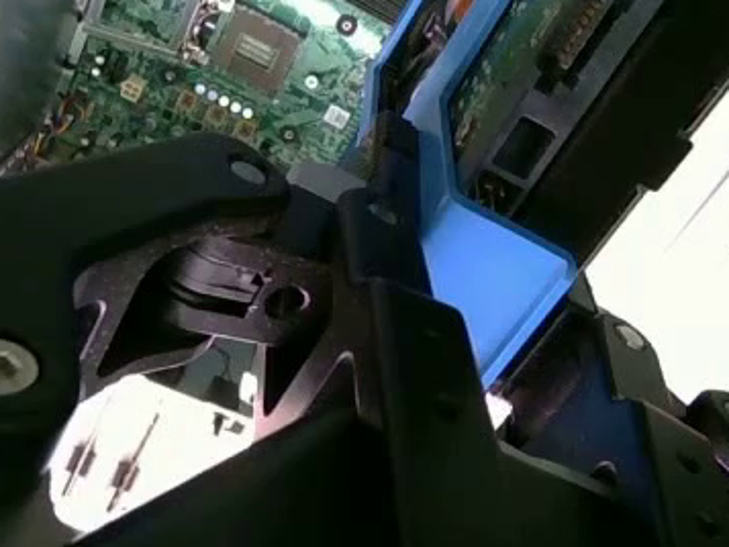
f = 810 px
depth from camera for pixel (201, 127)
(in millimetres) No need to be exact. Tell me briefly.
Roughly 483 mm from the viewpoint.
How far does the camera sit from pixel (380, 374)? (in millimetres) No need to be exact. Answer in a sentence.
It's about 85 mm away.
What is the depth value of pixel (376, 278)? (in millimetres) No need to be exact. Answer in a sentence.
I'd estimate 102 mm.
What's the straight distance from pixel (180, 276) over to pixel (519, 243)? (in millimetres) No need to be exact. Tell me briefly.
Just about 51 mm.
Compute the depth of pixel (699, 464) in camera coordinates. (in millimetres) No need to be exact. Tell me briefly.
Approximately 96 mm.
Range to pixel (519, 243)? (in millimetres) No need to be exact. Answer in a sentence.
That's 123 mm.
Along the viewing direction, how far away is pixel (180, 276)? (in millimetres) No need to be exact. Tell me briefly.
About 103 mm from the camera.
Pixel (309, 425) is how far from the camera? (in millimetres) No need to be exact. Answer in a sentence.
I'd estimate 84 mm.
